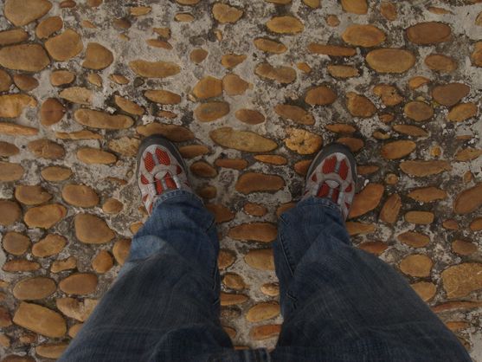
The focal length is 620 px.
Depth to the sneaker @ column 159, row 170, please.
1.24 meters
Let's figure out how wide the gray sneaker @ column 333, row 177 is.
0.10 meters
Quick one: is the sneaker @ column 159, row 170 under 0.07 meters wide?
no
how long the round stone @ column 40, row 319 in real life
0.12 meters
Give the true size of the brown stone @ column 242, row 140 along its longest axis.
0.14 meters
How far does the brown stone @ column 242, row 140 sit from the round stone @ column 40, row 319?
0.59 meters
